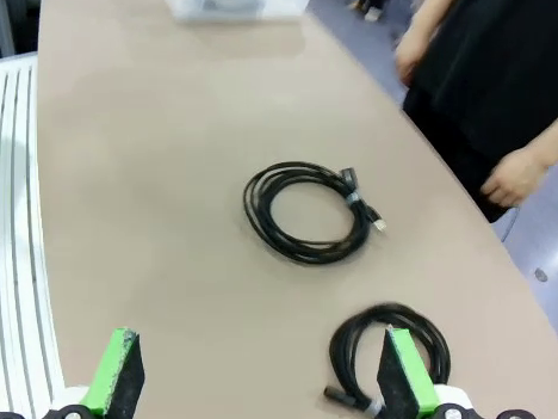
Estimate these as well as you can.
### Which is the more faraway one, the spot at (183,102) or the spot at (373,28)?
spot at (373,28)

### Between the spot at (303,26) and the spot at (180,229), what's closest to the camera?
spot at (180,229)

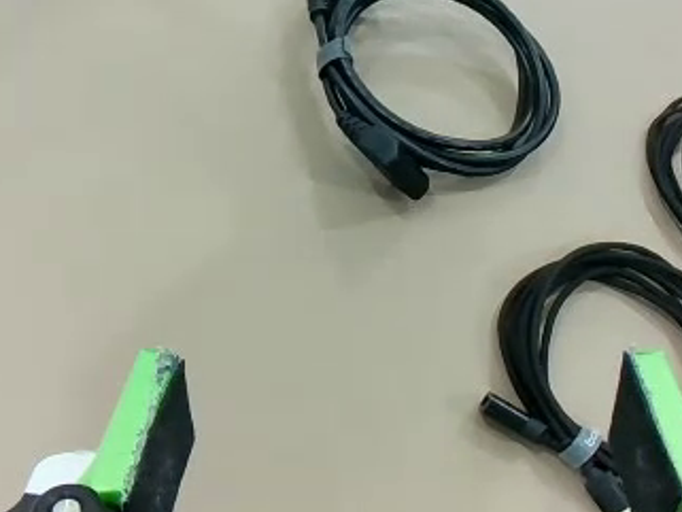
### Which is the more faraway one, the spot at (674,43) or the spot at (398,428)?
spot at (674,43)

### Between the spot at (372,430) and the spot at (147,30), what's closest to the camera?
spot at (372,430)

